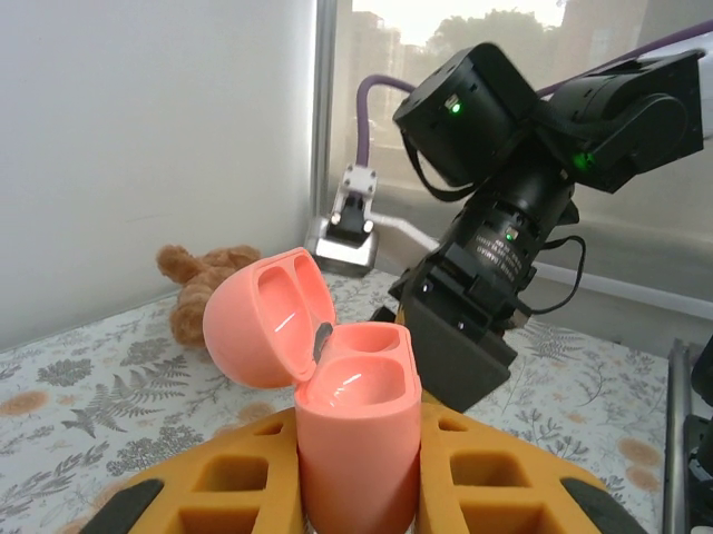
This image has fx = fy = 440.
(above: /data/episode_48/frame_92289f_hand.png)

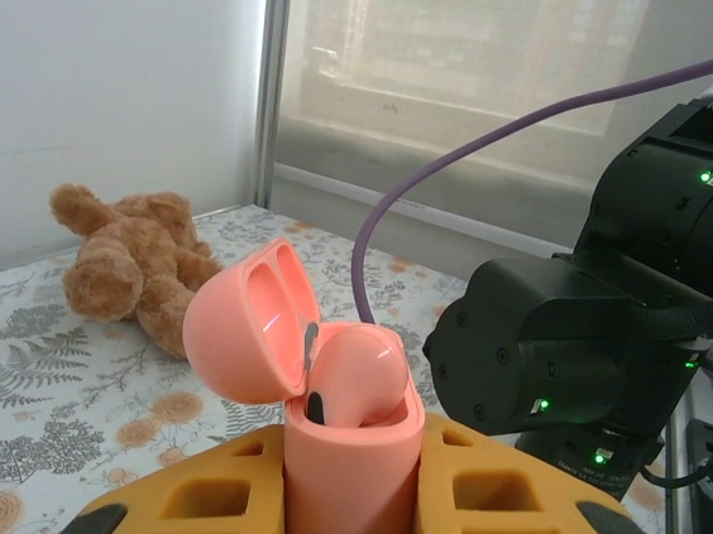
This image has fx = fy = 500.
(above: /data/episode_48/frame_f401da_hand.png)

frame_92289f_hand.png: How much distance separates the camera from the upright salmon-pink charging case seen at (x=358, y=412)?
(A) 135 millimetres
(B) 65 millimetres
(B) 65 millimetres
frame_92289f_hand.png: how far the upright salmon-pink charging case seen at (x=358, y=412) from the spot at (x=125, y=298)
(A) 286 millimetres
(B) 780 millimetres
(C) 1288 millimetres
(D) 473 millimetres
(B) 780 millimetres
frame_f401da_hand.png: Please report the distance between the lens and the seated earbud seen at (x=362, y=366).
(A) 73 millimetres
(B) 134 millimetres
(A) 73 millimetres
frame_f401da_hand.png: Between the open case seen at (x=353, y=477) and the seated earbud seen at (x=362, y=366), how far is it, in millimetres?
15 millimetres
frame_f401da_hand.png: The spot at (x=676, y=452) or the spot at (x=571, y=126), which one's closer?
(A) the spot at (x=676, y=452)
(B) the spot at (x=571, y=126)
(A) the spot at (x=676, y=452)
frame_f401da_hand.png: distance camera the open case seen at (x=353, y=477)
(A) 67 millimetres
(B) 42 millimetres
(A) 67 millimetres
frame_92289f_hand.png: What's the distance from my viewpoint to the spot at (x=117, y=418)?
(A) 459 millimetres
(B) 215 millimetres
(A) 459 millimetres
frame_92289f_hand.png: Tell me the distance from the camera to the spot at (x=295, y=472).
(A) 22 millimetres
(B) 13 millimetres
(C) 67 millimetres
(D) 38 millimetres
(C) 67 millimetres
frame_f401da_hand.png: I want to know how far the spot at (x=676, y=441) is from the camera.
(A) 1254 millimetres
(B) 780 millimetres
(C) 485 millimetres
(C) 485 millimetres
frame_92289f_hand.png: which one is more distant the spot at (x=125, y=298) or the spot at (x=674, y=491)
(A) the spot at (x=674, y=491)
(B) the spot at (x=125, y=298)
(B) the spot at (x=125, y=298)
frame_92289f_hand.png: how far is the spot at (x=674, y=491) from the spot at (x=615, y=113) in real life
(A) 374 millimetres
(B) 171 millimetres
(A) 374 millimetres
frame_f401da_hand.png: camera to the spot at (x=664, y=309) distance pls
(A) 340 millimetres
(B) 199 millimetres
(B) 199 millimetres
